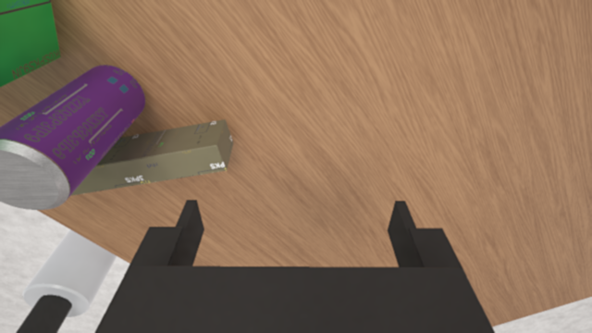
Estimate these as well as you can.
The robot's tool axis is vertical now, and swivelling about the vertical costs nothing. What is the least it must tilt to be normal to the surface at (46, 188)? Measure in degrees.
Roughly 0 degrees
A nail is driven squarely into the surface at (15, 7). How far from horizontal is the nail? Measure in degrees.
Roughly 0 degrees
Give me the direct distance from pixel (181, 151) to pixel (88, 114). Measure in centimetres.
Roughly 7.5 cm
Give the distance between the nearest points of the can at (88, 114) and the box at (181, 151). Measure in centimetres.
Roughly 1.9 cm
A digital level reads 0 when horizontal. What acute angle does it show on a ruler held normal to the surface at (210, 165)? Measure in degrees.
Roughly 90 degrees
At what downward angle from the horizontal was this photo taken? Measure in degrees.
Roughly 54 degrees
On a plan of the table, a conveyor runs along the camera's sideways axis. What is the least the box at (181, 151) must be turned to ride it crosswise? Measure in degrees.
Roughly 83 degrees
